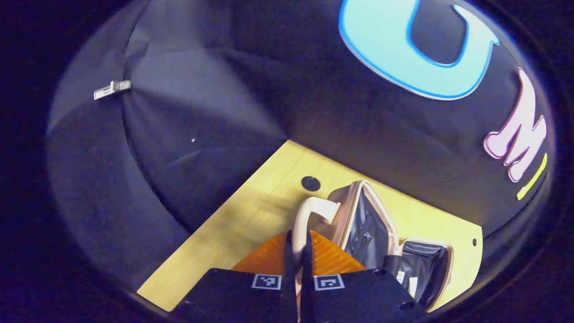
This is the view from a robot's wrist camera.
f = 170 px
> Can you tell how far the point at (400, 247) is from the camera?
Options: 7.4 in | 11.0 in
11.0 in
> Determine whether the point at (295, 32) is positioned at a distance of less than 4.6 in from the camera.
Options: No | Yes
No
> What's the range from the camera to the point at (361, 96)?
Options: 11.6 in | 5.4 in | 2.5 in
11.6 in
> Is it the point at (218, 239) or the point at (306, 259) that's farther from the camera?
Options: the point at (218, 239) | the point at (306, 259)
the point at (218, 239)
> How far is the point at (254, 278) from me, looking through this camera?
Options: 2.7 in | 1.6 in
2.7 in
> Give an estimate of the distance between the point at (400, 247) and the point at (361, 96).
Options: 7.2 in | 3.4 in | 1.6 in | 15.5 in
15.5 in
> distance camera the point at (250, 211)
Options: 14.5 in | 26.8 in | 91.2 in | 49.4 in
14.5 in
